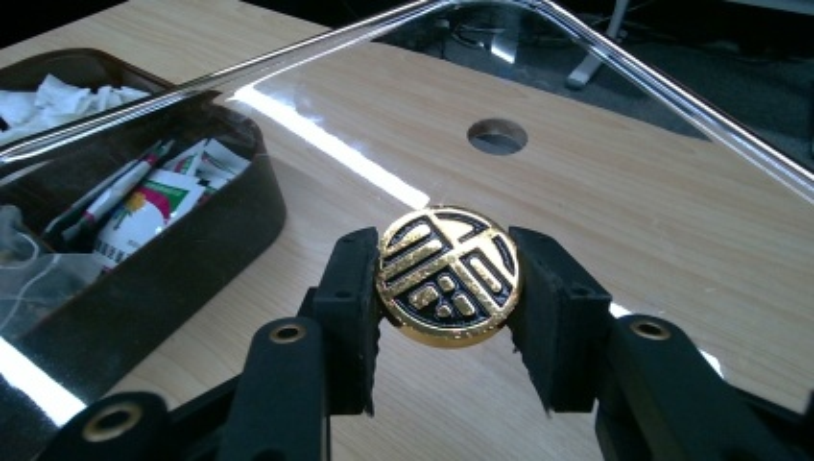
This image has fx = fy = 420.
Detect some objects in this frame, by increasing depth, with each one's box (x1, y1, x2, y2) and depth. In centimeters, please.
1. dark brown tray: [0, 50, 286, 401]; 19.7 cm
2. clear plastic bag: [0, 206, 100, 338]; 19.8 cm
3. pen: [63, 140, 175, 240]; 27.1 cm
4. white sachet: [92, 85, 123, 111]; 31.1 cm
5. white sachet: [115, 86, 150, 104]; 31.8 cm
6. white tissue: [0, 75, 150, 144]; 32.2 cm
7. white sachet: [35, 75, 90, 115]; 32.9 cm

